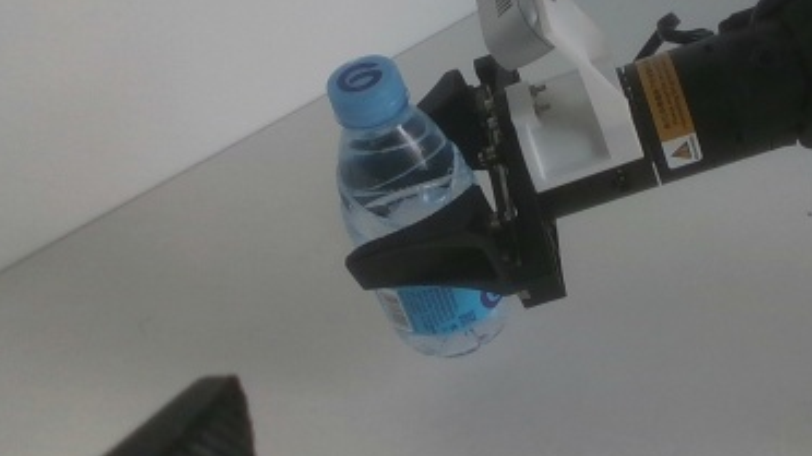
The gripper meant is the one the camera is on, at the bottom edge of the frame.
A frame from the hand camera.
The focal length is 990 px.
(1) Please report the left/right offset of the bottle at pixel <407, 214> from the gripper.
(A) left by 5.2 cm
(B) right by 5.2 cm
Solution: (A) left by 5.2 cm
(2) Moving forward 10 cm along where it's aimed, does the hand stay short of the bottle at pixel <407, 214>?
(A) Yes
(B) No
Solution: (A) Yes
